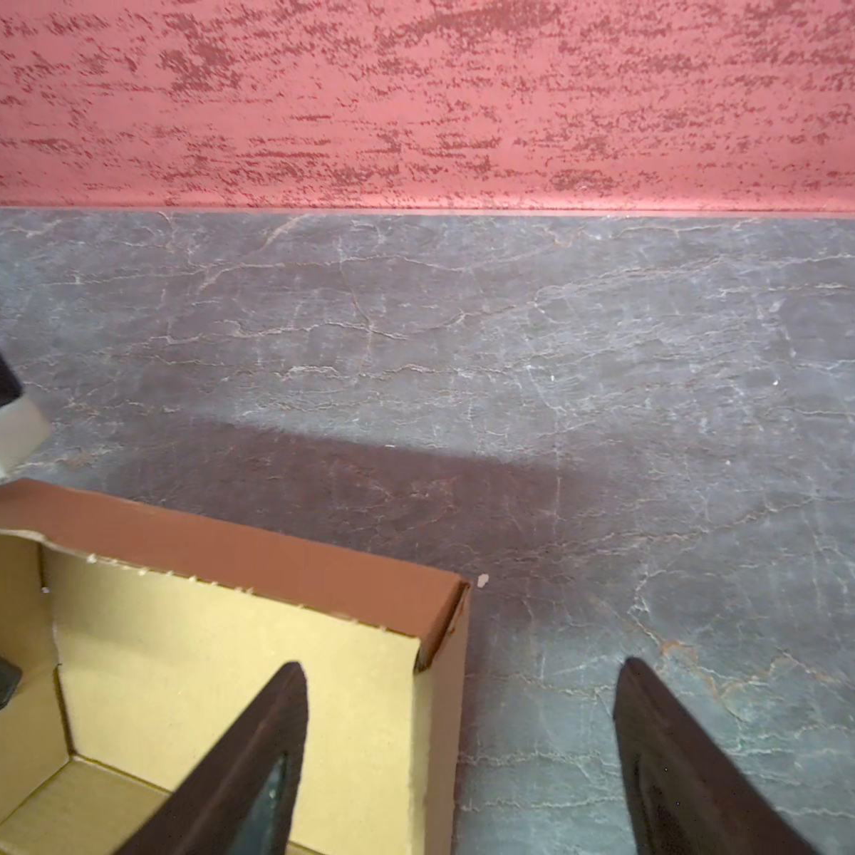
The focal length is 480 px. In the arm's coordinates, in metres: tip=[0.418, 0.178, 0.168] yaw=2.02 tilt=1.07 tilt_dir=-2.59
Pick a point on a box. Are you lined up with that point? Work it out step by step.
Box: at (151, 681)
Going straight down, the gripper lands at: (510, 731)
Error right in the image ~ -0.155 m
Error up in the image ~ 0.018 m
Image right, in the arm's axes = (cos(yaw), sin(yaw)) = (cos(2.02), sin(2.02)) = (-0.434, 0.901)
Image up, in the arm's axes = (-sin(yaw), cos(yaw)) = (-0.901, -0.434)
Move = error right * image right + error up * image up = -0.155 * (-0.434, 0.901) + 0.018 * (-0.901, -0.434) = (0.051, -0.147) m
Target = tip + move = (0.418, 0.178) + (0.051, -0.147) = (0.469, 0.031) m
Distance to move = sqrt(0.051**2 + (-0.147)**2) = 0.156 m
Lined up (within 0.02 m)? 0.156 >= 0.02, so no
